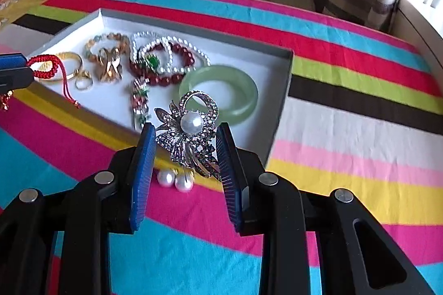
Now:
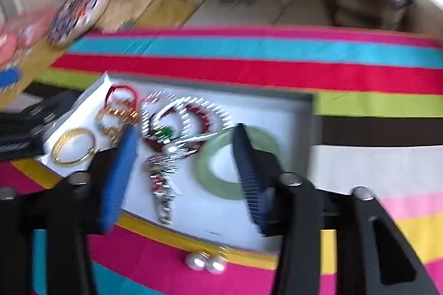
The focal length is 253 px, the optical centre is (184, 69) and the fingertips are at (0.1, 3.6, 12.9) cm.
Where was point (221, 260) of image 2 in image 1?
[189, 177]
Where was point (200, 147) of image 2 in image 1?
[182, 79]
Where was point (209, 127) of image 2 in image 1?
[192, 64]
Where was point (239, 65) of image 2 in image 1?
[226, 22]
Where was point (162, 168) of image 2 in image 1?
[144, 90]
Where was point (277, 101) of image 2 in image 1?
[257, 53]
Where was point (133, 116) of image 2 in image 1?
[122, 47]
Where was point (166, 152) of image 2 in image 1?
[149, 78]
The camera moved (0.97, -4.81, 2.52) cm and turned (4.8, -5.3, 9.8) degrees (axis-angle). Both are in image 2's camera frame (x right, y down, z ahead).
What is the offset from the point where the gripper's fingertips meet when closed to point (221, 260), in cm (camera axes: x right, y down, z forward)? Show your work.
Same point in image 1: (189, 177)
Lens distortion: too large to triangulate
Depth by eye ≈ 14.8 cm
Right of the camera ≈ 2.8 cm
Down from the camera ≈ 14.3 cm
Offset = (right, down, depth) − fingertips = (2.8, 14.3, 14.8) − (0.1, 3.6, 12.9) = (2.7, 10.7, 1.9) cm
Between the fingers? no
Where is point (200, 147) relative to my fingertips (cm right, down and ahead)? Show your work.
Same point in image 1: (182, 79)
Lens distortion: too large to triangulate
Depth by eye ≈ 25.0 cm
Right of the camera ≈ 1.6 cm
Down from the camera ≈ 8.0 cm
Offset = (right, down, depth) − fingertips = (1.6, 8.0, 25.0) − (0.1, 3.6, 12.9) = (1.5, 4.4, 12.1) cm
Between the fingers? no
